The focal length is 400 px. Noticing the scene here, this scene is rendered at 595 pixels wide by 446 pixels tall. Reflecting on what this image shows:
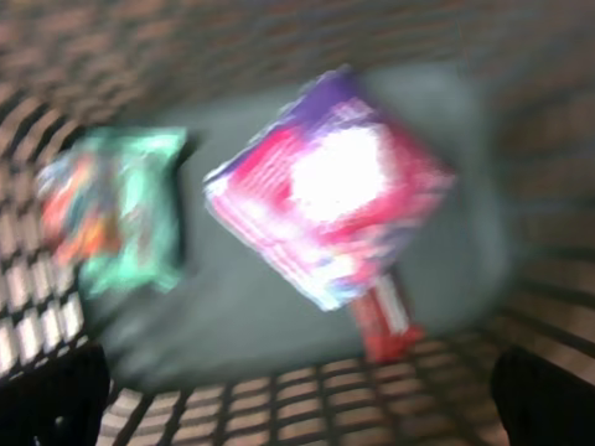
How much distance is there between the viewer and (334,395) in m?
0.287

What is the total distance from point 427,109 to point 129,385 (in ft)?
1.119

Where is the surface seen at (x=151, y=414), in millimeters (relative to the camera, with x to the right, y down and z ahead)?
(-110, 145, 303)

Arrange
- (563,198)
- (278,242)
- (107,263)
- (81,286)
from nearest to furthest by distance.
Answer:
(278,242) < (563,198) < (107,263) < (81,286)

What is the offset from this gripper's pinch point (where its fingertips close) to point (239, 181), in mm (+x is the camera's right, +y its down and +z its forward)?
(-35, -60, 156)

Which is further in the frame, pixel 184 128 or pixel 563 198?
pixel 184 128

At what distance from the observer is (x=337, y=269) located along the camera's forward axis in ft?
0.833

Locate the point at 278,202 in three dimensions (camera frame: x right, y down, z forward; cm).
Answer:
(-1.2, -1.3, 25.0)

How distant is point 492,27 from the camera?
0.908 feet

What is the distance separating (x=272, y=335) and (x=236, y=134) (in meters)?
0.171

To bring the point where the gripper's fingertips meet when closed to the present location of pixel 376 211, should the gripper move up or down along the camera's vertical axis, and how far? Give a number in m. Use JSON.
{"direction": "up", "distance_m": 0.041}

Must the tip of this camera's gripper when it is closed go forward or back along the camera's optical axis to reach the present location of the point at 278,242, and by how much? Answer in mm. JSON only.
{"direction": "forward", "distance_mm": 158}

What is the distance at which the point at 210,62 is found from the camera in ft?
0.848

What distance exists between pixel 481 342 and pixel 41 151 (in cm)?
36.6

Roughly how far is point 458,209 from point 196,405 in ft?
0.866

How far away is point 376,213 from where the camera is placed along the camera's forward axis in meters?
0.253

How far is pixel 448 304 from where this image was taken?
342 mm

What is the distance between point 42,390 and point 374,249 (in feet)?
0.677

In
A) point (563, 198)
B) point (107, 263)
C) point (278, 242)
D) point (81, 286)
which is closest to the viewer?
point (278, 242)

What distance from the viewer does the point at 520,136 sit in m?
0.306

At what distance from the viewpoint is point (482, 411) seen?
244mm

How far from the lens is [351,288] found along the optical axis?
0.255 meters

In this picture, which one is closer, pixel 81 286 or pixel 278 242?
pixel 278 242

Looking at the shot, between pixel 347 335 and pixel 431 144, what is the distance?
6.95 inches

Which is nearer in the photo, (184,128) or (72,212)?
(72,212)

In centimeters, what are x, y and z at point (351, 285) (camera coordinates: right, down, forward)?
(3.4, 4.0, 25.5)

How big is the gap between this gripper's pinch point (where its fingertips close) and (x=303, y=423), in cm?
19.4
